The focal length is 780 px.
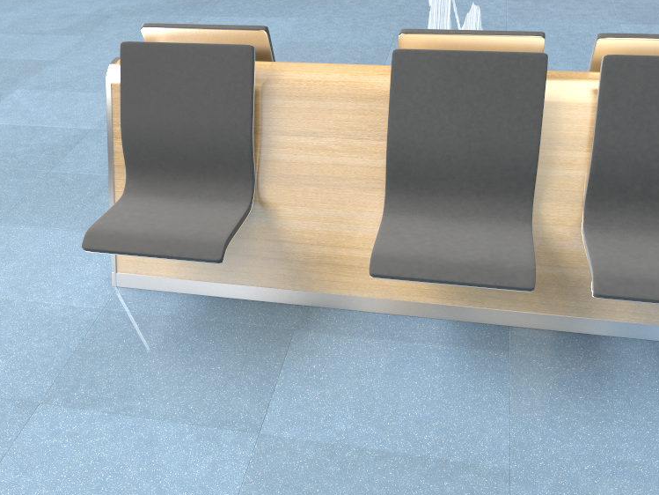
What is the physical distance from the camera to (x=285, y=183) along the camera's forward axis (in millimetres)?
2795

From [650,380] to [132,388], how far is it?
1.67m

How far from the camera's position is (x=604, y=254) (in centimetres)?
242

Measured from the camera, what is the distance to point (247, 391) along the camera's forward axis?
2.53m

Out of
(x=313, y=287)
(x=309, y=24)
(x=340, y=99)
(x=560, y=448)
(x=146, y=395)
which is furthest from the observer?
(x=309, y=24)

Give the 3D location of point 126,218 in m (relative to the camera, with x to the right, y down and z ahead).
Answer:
(-0.70, -0.10, 2.67)

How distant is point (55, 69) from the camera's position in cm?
500

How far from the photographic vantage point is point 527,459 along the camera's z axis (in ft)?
7.49

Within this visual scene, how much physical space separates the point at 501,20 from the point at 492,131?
3233mm

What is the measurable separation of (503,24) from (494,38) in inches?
116

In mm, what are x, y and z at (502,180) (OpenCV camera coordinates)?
(571, -223, 2603)

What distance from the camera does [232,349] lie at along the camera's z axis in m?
2.70

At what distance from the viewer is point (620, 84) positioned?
8.06 feet

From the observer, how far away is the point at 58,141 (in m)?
4.11

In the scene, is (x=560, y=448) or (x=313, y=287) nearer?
(x=560, y=448)

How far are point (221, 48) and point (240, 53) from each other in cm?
7

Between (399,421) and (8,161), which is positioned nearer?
(399,421)

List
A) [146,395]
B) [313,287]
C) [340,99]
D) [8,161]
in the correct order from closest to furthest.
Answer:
1. [146,395]
2. [340,99]
3. [313,287]
4. [8,161]

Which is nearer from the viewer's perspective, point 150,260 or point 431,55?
point 431,55

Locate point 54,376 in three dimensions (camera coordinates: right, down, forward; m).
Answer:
(-0.93, 0.44, 2.60)

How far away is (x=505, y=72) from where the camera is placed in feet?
8.23

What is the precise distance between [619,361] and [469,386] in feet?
1.68

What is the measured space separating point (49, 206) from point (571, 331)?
2.32 m
